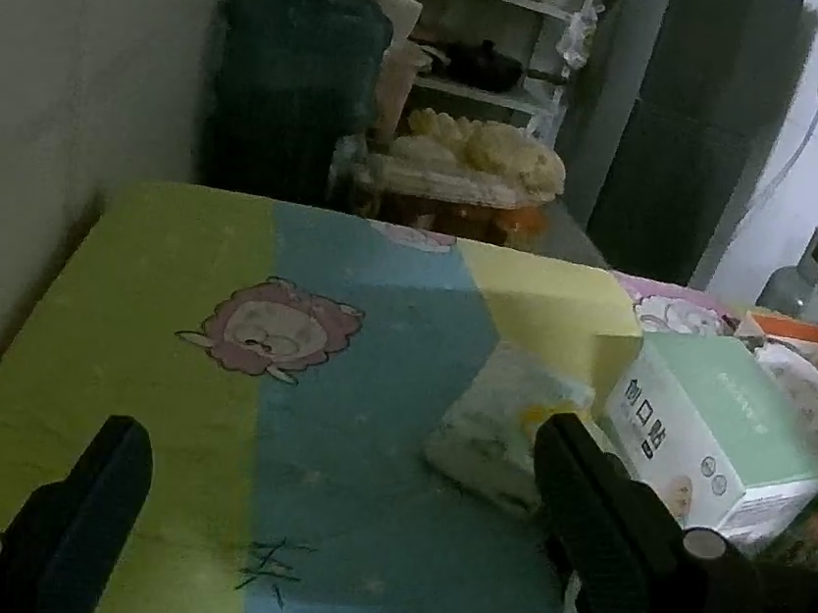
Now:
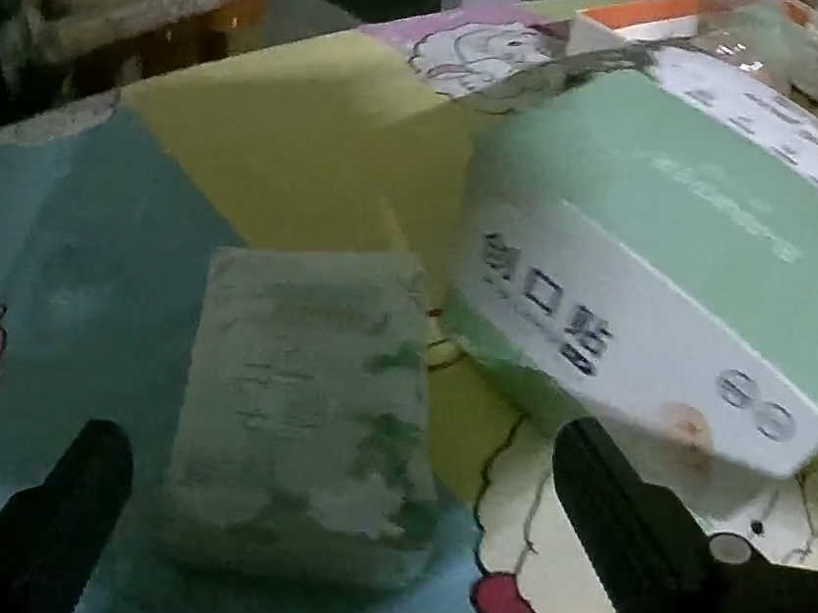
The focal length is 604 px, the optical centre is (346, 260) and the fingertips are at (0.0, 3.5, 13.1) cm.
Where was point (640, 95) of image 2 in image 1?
[735, 351]
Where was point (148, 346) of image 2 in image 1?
[441, 369]
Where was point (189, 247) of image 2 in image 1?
[476, 336]
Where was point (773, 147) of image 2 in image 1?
[802, 406]
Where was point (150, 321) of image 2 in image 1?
[447, 359]
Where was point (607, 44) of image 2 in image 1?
[751, 335]
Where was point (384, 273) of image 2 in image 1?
[576, 388]
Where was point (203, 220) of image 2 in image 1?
[489, 329]
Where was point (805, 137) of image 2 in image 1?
out of view
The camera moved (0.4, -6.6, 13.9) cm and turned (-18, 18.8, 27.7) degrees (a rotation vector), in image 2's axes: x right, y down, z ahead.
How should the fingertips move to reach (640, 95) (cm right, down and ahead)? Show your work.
Match in image 1: (735, 351)
Lens distortion: too large to triangulate
Estimated depth ≈ 13.8 cm
Right of the camera ≈ 7.6 cm
Down from the camera ≈ -4.2 cm
Offset = (right, down, depth) - fingertips = (7.6, -4.2, 13.8) - (0.0, 3.5, 13.1) = (7.6, -7.7, 0.7) cm
Is that point where the fingertips would close? no
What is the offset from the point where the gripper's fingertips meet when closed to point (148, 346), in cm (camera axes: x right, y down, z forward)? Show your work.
Match in image 1: (441, 369)
Lens distortion: small
Corrected for the turn = (441, 369) rotated by (18, -18.8, -27.7) degrees = (241, 175)
Shift in y = 175 - 346 = -171 px
Pixels from centre = 175 - 260 = -85 px
Depth = (focal length * move down - pixels from centre * move ahead) / shift = (604 * (-6.6) - (-85) * 13.9) / (-171) = (-3986.4 - (-1181.5)) / (-171) = -2804.9 / (-171) = 16.4 cm
Right of the camera ≈ -5.6 cm
Down from the camera ≈ 2.5 cm
Offset = (right, down, depth) - fingertips = (-5.6, 2.5, 16.4) - (0.0, 3.5, 13.1) = (-5.6, -1.0, 3.3) cm
Is that point where the fingertips would close? no
